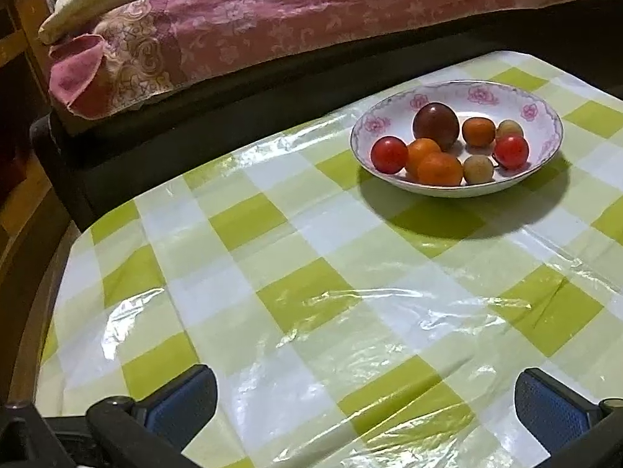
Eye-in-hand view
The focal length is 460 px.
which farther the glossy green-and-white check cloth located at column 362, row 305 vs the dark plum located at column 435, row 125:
dark plum
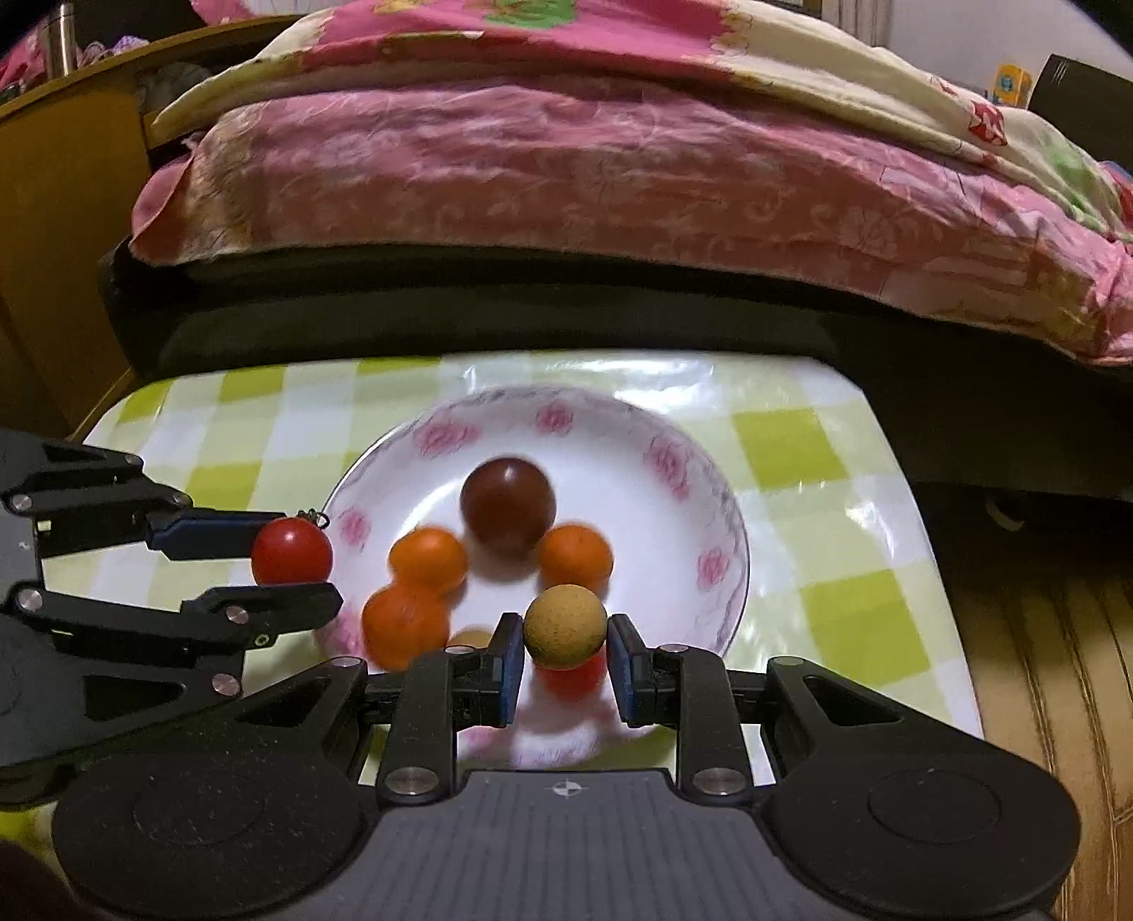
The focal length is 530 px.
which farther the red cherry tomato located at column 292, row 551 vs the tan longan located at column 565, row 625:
red cherry tomato
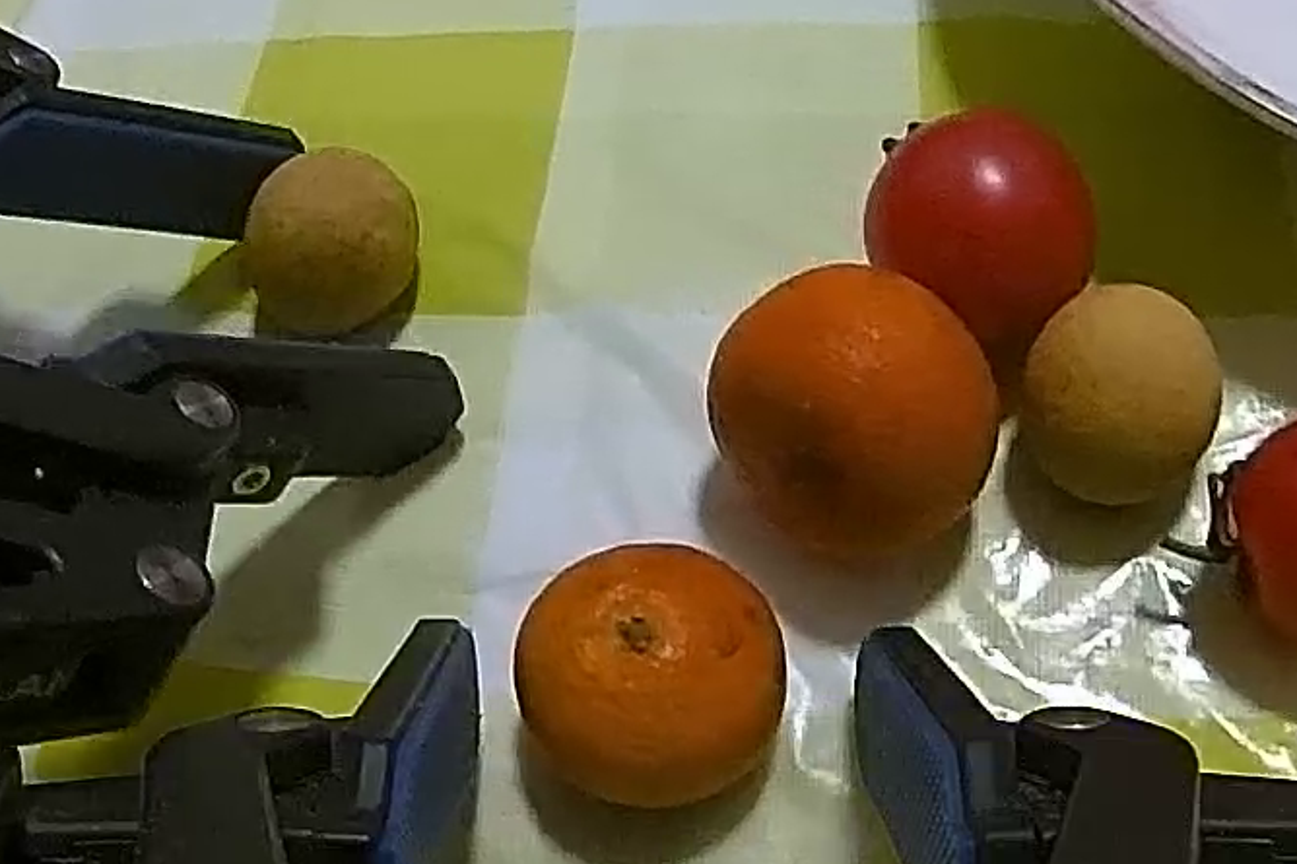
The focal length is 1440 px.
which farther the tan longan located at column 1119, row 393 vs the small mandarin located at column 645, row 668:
tan longan
